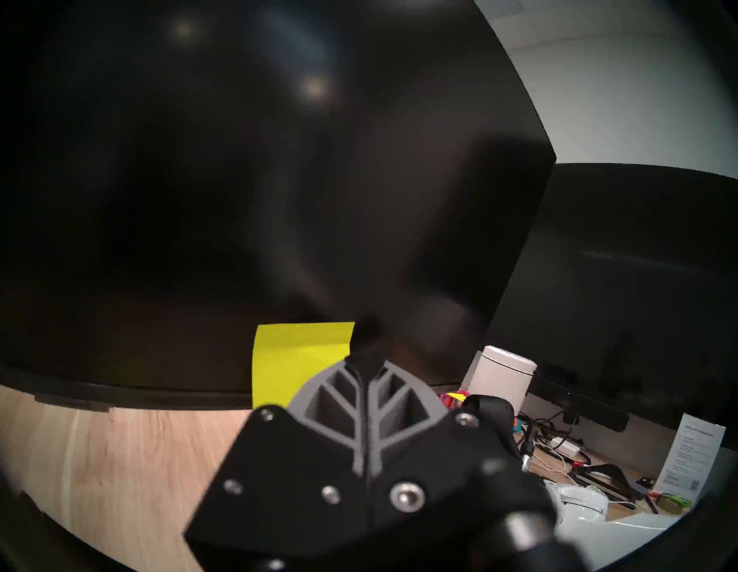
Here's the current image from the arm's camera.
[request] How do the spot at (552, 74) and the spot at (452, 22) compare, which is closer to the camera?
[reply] The spot at (452, 22).
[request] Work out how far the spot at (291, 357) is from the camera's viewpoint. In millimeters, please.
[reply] 184 mm.
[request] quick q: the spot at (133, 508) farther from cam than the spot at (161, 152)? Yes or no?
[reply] Yes.
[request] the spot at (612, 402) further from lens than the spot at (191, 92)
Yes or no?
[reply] Yes.
